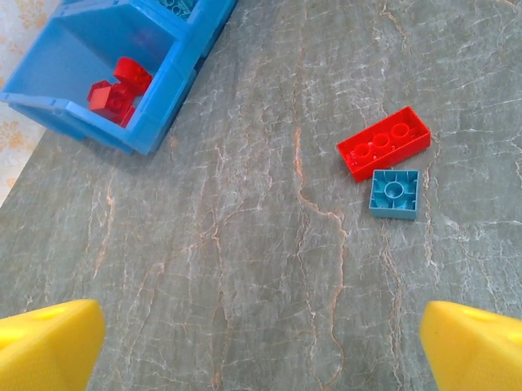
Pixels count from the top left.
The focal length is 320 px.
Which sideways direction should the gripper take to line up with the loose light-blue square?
right

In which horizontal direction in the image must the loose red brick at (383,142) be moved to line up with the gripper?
left

